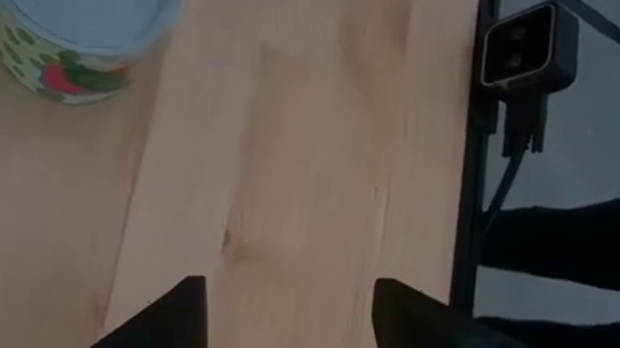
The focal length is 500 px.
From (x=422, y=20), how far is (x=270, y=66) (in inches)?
4.67

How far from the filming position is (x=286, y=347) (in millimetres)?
242

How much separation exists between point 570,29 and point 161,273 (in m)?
0.269

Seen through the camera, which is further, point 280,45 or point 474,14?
point 474,14

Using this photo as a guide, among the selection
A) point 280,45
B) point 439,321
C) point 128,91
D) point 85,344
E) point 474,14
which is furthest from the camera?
point 474,14

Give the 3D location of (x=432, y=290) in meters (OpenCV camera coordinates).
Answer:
(0.072, 0.070, 0.300)

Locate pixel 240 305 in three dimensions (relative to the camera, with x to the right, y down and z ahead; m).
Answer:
(-0.034, 0.063, 0.232)

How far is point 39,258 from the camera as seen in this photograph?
0.617ft

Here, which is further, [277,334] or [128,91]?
[277,334]

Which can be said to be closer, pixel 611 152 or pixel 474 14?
pixel 474 14

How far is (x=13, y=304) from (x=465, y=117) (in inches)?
11.07

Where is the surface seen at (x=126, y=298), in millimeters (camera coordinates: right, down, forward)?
(-79, 54, 204)

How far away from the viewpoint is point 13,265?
18.2 cm

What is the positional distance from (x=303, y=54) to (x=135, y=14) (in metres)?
0.116

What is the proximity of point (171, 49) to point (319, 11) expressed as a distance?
0.093 metres

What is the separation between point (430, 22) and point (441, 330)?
0.285 m

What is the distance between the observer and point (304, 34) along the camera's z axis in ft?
0.912

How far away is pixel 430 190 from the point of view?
311mm

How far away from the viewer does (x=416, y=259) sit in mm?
297

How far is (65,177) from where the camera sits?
199 millimetres

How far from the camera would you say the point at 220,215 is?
234 millimetres

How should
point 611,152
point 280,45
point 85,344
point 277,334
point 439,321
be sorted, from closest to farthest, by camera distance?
1. point 439,321
2. point 85,344
3. point 277,334
4. point 280,45
5. point 611,152

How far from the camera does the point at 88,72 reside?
174mm
